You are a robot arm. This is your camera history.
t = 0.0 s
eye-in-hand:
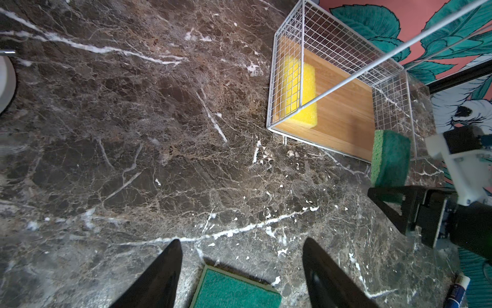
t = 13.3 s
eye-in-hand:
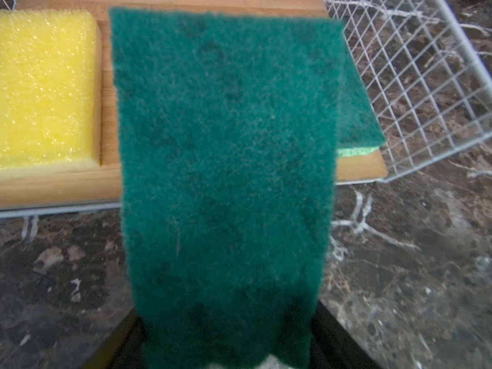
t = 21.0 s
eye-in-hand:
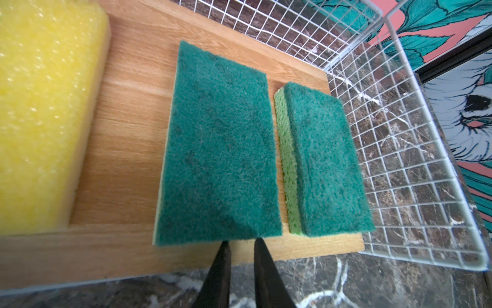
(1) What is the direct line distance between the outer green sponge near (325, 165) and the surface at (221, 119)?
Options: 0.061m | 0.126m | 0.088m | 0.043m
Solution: 0.088m
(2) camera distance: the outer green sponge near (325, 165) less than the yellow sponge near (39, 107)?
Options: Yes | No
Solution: No
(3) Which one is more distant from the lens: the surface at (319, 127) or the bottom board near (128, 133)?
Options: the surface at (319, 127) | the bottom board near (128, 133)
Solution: the surface at (319, 127)
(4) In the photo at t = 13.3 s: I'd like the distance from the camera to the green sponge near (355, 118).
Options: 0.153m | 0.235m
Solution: 0.153m
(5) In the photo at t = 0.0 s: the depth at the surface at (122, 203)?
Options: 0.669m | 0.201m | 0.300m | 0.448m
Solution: 0.201m
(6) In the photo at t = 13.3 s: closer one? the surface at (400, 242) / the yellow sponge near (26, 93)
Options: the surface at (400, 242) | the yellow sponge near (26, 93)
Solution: the yellow sponge near (26, 93)
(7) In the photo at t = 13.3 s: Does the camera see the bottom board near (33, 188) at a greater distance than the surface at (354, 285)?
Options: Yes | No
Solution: No
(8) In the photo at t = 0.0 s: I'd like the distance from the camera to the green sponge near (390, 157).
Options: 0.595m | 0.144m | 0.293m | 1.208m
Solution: 0.293m
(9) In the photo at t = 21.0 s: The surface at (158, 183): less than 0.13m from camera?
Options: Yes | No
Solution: Yes
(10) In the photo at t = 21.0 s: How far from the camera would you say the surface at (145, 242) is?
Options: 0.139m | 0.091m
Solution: 0.091m
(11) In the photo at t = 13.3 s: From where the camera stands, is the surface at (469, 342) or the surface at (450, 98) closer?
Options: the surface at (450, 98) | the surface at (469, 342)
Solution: the surface at (469, 342)
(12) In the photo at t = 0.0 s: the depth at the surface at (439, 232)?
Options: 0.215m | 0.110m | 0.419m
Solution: 0.215m
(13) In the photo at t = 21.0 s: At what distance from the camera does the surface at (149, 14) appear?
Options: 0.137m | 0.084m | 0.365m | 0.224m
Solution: 0.137m
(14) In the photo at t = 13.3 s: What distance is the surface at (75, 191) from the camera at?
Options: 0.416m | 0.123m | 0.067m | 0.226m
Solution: 0.123m
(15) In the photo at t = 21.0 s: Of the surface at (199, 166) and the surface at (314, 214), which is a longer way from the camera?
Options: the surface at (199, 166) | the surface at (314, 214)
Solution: the surface at (314, 214)
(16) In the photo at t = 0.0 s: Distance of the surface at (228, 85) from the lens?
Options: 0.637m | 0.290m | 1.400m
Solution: 0.290m
